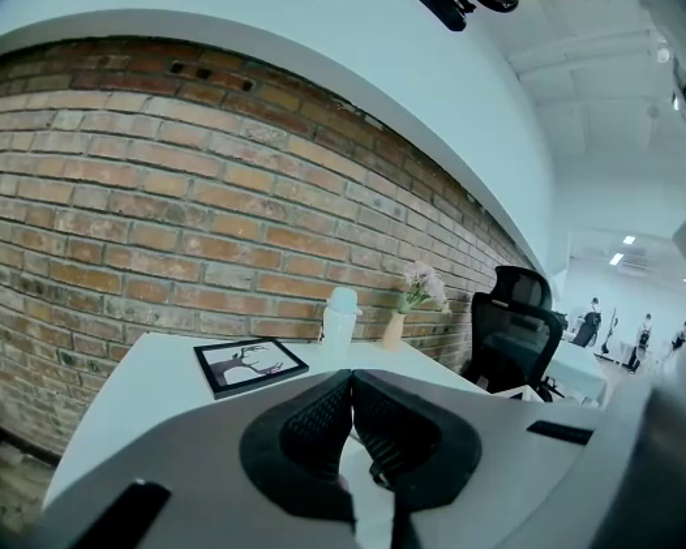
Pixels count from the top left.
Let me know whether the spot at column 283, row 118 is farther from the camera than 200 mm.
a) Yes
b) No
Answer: a)
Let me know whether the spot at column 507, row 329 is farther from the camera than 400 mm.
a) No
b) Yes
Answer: b)
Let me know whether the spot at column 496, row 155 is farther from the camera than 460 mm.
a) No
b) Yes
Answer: b)
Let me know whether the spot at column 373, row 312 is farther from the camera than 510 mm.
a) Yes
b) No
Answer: a)
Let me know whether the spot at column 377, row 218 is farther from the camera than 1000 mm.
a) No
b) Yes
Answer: a)
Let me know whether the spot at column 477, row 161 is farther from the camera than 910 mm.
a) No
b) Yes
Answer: a)
